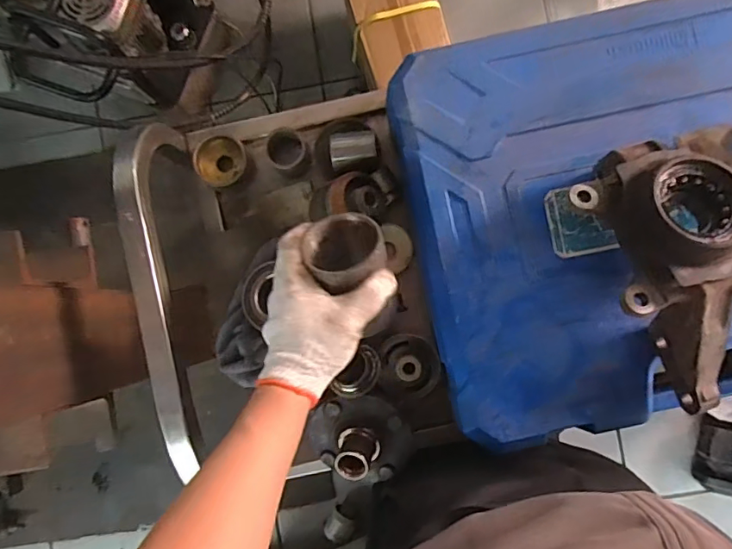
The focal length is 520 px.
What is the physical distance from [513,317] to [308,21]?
1239 millimetres

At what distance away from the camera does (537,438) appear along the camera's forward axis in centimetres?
49.7

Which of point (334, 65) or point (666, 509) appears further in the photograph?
point (334, 65)

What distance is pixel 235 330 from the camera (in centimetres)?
62.0

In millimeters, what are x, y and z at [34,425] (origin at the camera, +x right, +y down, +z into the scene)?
(-305, 139, 483)

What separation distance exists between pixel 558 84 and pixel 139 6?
0.95 metres

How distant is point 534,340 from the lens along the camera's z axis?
19.54 inches

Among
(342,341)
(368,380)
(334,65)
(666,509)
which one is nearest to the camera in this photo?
(666,509)

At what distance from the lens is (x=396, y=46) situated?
1.10 m

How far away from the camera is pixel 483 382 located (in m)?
0.49

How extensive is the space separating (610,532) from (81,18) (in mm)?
1168

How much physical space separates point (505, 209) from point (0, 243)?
1.545 ft

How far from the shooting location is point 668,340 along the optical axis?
455mm

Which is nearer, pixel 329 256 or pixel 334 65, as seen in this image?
pixel 329 256

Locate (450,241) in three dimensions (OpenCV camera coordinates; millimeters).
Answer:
(83, -32, 502)

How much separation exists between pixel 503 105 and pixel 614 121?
0.372 feet

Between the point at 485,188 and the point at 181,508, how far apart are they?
1.242ft

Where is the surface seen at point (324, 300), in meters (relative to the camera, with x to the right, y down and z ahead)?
(-0.034, 0.021, 0.426)

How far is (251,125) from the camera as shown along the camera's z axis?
2.226 feet

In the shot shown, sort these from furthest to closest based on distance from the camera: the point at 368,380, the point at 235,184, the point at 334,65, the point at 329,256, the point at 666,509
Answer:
the point at 334,65, the point at 235,184, the point at 368,380, the point at 329,256, the point at 666,509

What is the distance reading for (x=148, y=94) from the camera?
1142 mm

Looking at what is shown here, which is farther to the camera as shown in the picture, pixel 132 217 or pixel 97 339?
pixel 97 339

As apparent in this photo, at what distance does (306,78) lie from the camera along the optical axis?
4.657 feet
